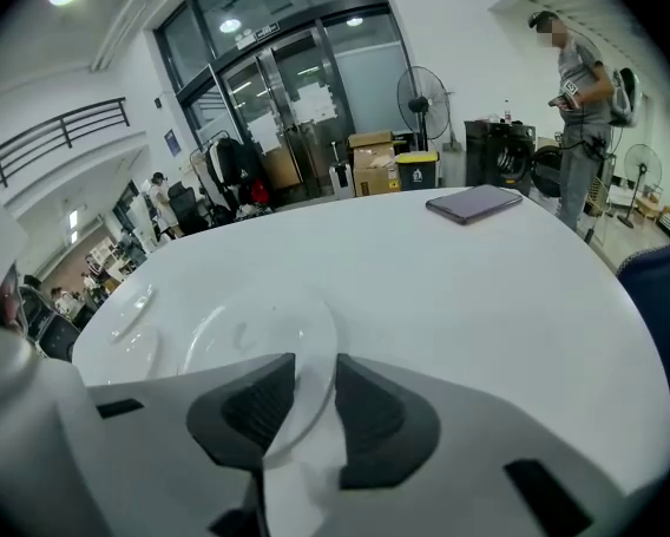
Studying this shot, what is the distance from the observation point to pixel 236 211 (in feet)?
10.089

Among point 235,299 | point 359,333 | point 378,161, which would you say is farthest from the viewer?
point 378,161

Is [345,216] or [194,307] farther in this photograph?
[345,216]

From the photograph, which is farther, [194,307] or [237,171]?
[237,171]

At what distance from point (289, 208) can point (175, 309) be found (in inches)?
114.93

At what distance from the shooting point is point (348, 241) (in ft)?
0.778

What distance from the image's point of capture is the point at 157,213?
204.7cm

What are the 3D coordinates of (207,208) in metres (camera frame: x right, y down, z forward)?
(-2.357, -1.131, 2.737)

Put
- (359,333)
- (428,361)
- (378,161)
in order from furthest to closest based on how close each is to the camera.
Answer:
(378,161) → (359,333) → (428,361)

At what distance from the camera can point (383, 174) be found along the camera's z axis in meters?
1.695

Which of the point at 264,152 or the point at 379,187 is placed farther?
the point at 264,152

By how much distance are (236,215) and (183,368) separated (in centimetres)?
326.1

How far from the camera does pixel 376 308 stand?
14.9 cm

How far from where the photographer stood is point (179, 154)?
2177mm

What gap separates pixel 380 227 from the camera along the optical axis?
0.244 metres

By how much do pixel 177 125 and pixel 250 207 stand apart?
2067mm

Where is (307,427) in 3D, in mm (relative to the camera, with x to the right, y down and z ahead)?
(-15, 100, 89)

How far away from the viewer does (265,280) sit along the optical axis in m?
0.214

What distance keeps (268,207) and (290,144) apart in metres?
1.140

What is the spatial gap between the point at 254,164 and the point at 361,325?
3069 mm

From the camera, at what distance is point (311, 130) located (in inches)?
85.45

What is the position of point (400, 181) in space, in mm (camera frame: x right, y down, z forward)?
(690, -901, 1707)

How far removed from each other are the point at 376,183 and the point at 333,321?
1943 millimetres
